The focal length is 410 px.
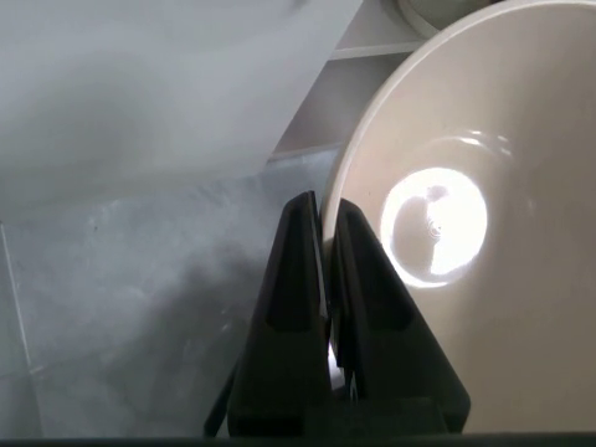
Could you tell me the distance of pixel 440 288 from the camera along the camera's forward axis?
0.566 ft

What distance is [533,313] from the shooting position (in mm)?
167

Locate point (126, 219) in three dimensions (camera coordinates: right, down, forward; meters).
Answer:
(-0.310, -0.008, 0.718)

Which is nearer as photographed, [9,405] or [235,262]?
[9,405]

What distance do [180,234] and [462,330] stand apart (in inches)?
25.35

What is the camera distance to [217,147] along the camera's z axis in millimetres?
531

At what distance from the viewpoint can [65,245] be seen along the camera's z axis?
68.1 centimetres

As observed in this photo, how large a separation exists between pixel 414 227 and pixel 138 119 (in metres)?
0.317

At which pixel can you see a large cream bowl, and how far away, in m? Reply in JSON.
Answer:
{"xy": [517, 248], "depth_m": 0.175}

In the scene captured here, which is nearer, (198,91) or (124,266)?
(198,91)

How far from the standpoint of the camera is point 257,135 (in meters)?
0.534

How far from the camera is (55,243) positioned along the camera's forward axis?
676 mm

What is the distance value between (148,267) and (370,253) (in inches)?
27.18

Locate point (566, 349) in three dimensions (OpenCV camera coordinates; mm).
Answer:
(105, 49, 157)

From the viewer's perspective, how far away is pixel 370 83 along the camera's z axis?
2.551ft

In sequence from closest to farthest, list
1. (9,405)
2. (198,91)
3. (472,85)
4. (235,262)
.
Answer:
(472,85) < (198,91) < (9,405) < (235,262)

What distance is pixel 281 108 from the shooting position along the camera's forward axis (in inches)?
18.57
